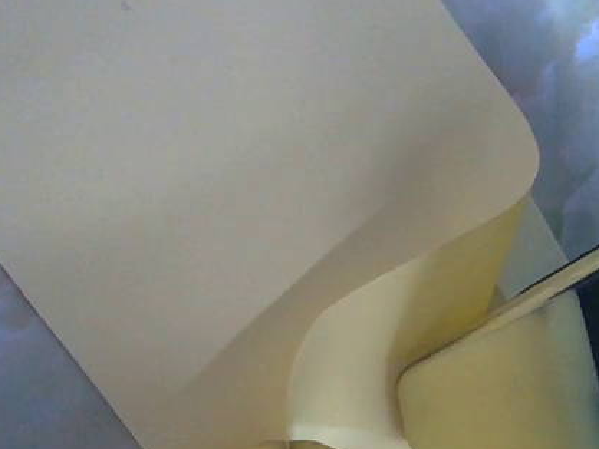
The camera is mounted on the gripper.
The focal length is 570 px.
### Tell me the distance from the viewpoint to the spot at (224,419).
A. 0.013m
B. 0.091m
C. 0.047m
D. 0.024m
B

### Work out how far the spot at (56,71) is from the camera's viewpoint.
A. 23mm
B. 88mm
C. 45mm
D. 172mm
B

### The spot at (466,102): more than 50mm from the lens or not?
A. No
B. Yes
B

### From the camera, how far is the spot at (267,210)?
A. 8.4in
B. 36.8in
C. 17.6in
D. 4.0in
D

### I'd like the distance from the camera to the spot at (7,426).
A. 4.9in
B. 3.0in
B

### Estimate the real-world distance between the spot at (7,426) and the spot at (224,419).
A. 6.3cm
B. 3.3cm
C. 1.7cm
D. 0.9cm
B

